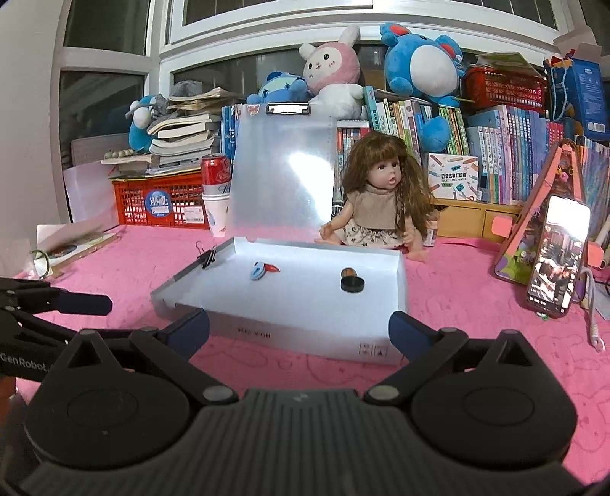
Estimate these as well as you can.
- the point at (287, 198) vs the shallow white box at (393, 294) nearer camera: The shallow white box at (393, 294).
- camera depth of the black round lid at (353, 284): 39.0 centimeters.
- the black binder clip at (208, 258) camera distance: 44.0 centimeters.
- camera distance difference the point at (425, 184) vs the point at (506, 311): 19.9 centimeters.
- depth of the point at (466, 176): 53.2 centimeters.
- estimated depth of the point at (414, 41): 50.5 centimeters.
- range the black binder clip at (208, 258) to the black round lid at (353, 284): 23.0 centimeters.
